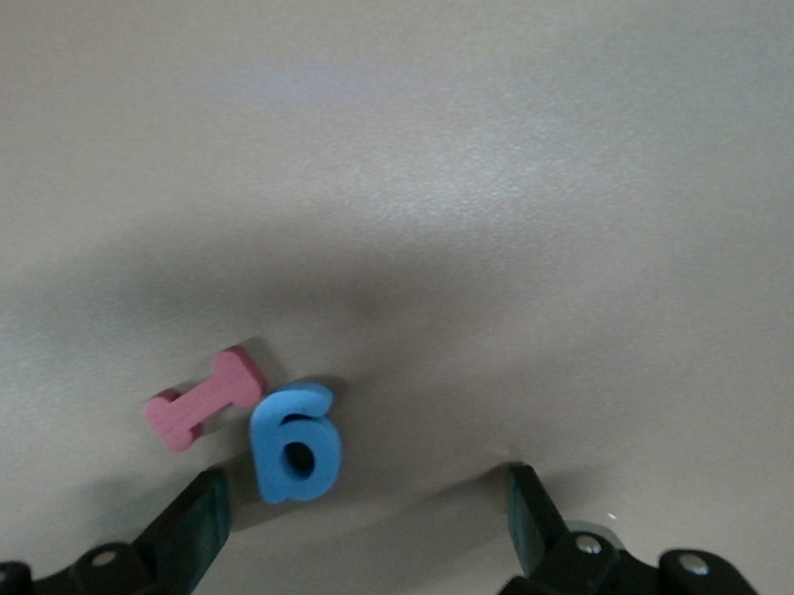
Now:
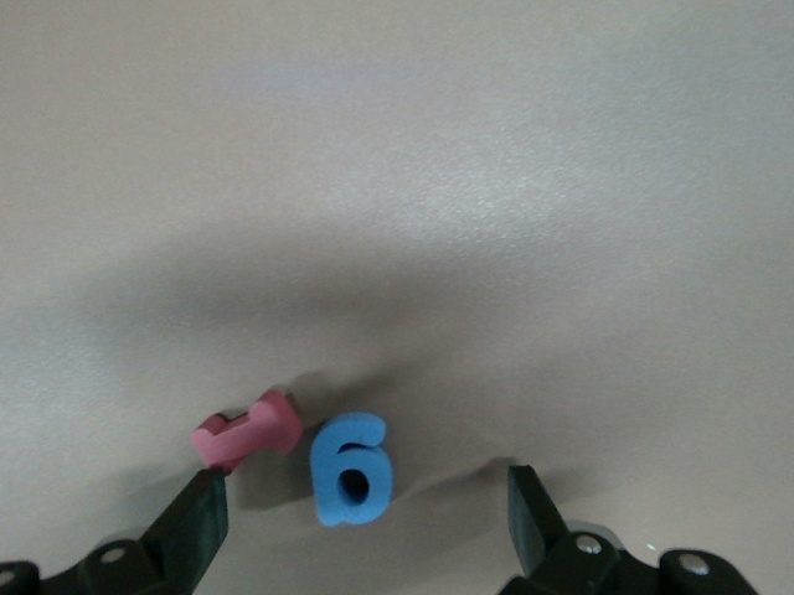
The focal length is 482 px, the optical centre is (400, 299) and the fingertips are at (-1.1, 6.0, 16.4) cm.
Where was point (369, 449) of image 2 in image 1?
[314, 420]
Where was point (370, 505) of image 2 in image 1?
[316, 480]
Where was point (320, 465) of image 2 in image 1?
[261, 437]
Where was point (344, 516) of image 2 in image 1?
[289, 492]
